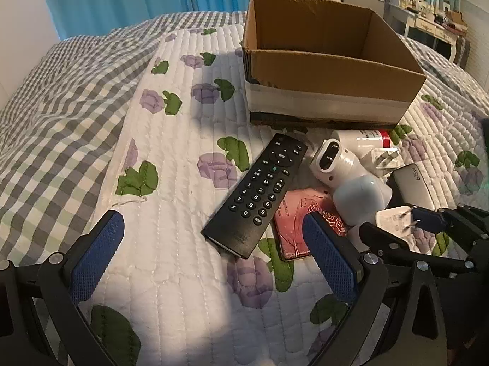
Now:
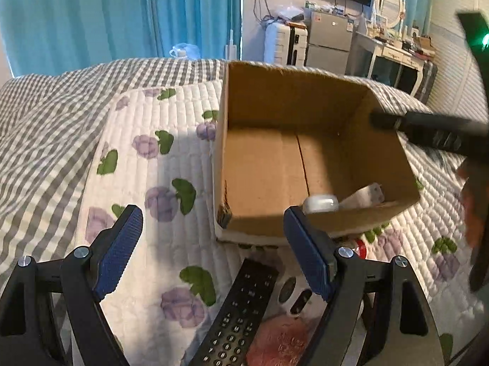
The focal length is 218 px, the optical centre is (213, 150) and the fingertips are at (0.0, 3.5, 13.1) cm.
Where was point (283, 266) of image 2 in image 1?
[311, 146]
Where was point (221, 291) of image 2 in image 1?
[253, 157]
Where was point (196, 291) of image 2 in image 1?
[231, 157]
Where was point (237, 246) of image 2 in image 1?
[270, 127]
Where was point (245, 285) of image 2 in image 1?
[275, 150]
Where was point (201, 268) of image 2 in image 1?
[237, 139]
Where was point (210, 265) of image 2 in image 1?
[246, 138]
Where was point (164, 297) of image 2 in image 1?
[201, 158]
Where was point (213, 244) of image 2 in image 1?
[248, 124]
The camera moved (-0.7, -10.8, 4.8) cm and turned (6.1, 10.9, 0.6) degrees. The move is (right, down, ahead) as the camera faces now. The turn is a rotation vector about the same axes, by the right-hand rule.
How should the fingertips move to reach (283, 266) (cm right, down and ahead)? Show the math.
Match in image 1: (311, 146)
Lens distortion: too large to triangulate
Estimated depth ≈ 20.7 cm
Right of the camera ≈ 7.8 cm
Down from the camera ≈ 12.9 cm
From the fingertips = (right, down, depth) − fingertips = (7.8, 12.9, 20.7) − (0.0, 3.5, 13.1) = (7.8, 9.4, 7.6) cm
Would closing now pinch that exact spot? no
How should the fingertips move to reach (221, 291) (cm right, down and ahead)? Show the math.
Match in image 1: (253, 157)
Lens distortion: too large to triangulate
Estimated depth ≈ 18.6 cm
Right of the camera ≈ 0.8 cm
Down from the camera ≈ 14.2 cm
From the fingertips = (right, down, depth) − fingertips = (0.8, 14.2, 18.6) − (0.0, 3.5, 13.1) = (0.8, 10.7, 5.5) cm
Would closing now pinch that exact spot? no
